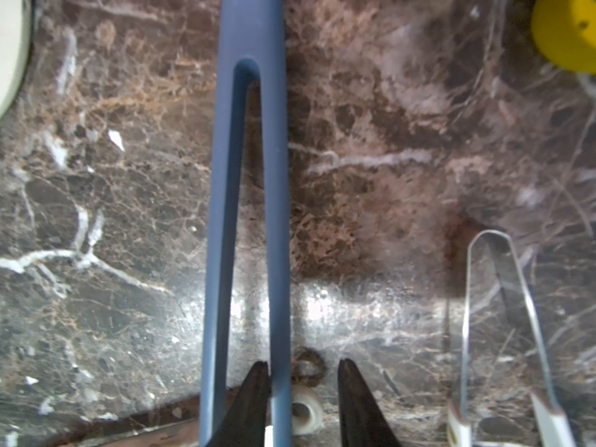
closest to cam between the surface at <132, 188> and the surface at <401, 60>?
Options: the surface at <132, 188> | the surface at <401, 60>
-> the surface at <401, 60>
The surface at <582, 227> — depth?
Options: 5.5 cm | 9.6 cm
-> 9.6 cm
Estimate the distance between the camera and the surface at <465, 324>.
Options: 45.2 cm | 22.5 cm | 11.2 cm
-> 11.2 cm
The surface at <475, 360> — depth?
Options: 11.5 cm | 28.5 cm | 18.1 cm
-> 11.5 cm
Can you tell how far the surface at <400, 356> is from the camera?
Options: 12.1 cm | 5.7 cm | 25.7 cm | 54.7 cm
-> 12.1 cm
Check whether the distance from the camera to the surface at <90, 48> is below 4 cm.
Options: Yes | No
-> No
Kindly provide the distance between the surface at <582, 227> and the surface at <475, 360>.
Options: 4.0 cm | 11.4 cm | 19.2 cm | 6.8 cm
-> 6.8 cm
